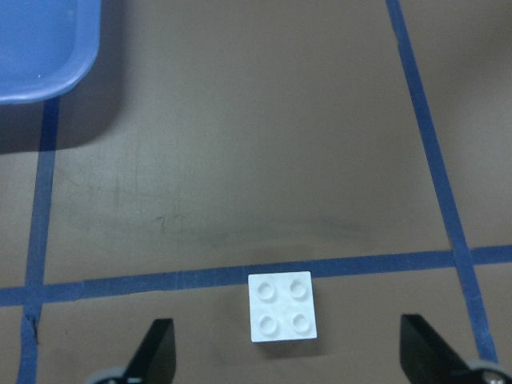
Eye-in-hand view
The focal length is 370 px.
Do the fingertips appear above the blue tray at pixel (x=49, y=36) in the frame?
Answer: No.
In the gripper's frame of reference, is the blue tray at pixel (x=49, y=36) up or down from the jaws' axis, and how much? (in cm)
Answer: 15.3 centimeters up.
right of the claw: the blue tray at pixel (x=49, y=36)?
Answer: no
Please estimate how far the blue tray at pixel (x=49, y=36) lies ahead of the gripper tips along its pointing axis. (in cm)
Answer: Approximately 11.0 centimeters.
